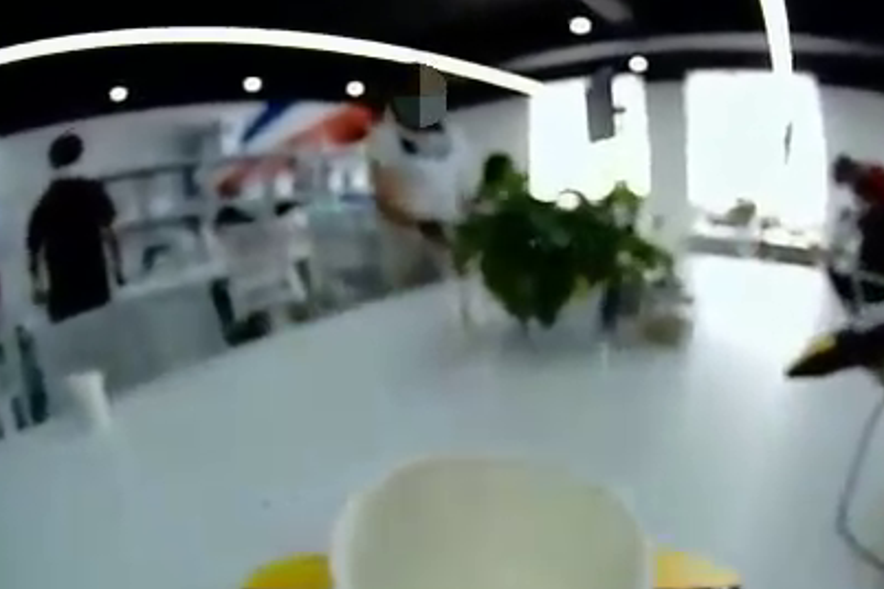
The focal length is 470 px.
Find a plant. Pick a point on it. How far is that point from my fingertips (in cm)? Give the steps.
Where the fingertips would meet: pixel (463, 533), depth ≈ 12.4 cm
Plant: pixel (539, 251), depth ≈ 73.0 cm
Forward = object depth − fingertip depth = 73.0 − 12.4 = 60.6 cm
Right of the fingertips ≈ 10.9 cm
Down from the fingertips ≈ -21.2 cm
Total distance = √(forward² + right² + down²) = √(60.6² + 10.9² + (-21.2)²) = 65.1 cm
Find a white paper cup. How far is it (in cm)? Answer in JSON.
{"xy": [489, 576], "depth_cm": 10.4}
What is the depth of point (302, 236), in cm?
281.4
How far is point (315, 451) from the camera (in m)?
0.539
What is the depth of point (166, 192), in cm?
386.8
